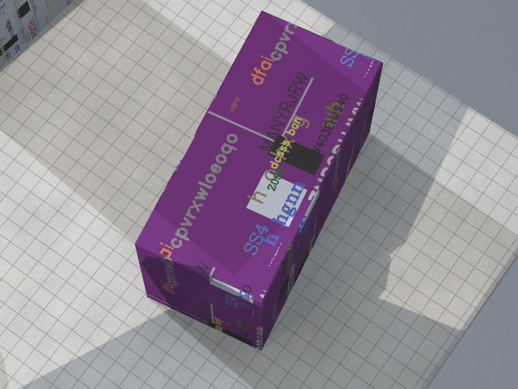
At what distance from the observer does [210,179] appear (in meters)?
0.598

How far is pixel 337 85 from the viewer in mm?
614

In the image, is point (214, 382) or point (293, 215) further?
point (214, 382)

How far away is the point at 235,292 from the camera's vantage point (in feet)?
1.912

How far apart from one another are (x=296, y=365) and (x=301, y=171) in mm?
101

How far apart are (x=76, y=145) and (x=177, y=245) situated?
0.403 ft

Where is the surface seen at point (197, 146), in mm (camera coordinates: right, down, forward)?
(-27, -21, 603)

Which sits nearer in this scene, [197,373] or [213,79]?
[197,373]

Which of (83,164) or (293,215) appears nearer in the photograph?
(293,215)

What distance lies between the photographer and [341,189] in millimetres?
677

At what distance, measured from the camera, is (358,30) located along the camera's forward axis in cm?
173.7

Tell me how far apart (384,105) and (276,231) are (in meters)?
0.133

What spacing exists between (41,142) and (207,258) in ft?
0.469

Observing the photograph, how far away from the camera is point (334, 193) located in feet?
2.158

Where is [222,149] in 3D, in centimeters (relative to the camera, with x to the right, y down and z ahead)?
(-1.5, -1.9, 60.3)

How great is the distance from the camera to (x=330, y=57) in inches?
24.35

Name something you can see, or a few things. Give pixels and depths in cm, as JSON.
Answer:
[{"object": "box", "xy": [259, 179], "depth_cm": 59.8}]

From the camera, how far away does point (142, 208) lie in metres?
0.675
